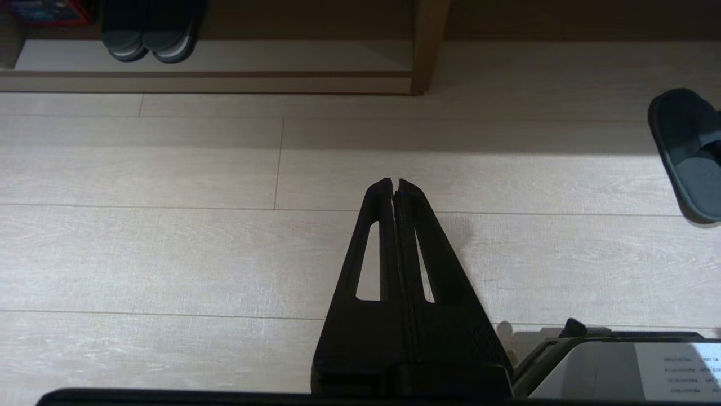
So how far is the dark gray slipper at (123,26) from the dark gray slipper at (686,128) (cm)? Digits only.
108.2
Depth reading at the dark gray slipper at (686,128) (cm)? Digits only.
67.9
